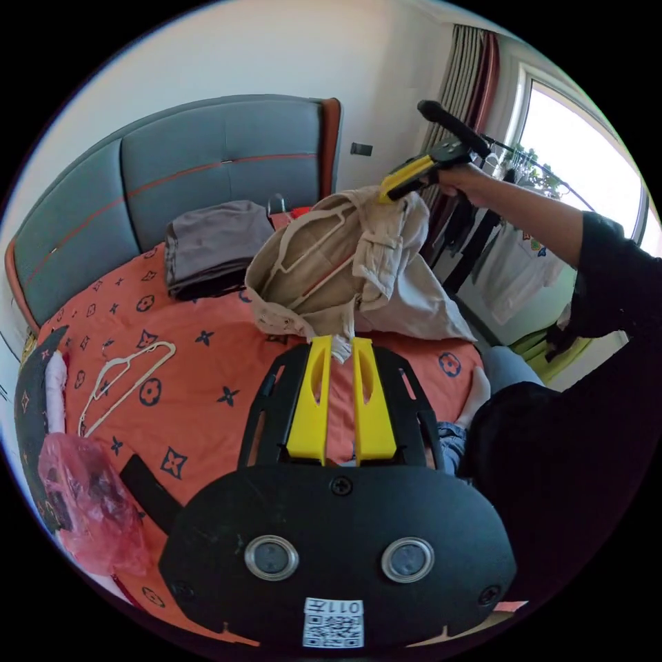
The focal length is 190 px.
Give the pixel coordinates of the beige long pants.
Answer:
(358,276)

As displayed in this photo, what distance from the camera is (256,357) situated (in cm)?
48.4

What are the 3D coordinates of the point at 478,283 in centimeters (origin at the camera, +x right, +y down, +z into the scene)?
(112.9, -42.1, 123.4)

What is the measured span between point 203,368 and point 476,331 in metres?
2.210

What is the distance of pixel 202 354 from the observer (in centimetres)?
45.5

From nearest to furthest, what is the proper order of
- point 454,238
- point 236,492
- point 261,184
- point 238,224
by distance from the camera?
point 236,492 → point 238,224 → point 261,184 → point 454,238

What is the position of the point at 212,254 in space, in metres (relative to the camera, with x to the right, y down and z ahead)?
(-0.401, -0.271, 0.526)

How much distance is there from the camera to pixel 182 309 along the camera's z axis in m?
0.523

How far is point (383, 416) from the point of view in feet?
0.238

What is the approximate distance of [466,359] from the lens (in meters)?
0.575

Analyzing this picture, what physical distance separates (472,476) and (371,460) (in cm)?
44.9

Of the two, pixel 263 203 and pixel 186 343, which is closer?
pixel 186 343

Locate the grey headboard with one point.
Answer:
[207,158]

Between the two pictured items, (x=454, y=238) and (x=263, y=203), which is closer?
(x=263, y=203)

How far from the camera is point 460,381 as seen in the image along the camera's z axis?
52.6 cm

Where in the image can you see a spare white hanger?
[123,379]

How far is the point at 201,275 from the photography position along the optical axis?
0.510 metres

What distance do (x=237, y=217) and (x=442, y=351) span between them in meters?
0.879

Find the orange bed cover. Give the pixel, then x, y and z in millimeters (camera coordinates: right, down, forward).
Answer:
(207, 406), at (-306, 167, 386)

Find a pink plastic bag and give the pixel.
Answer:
(83, 496)

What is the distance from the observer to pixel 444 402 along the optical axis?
48.4 cm

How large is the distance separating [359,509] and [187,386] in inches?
20.89
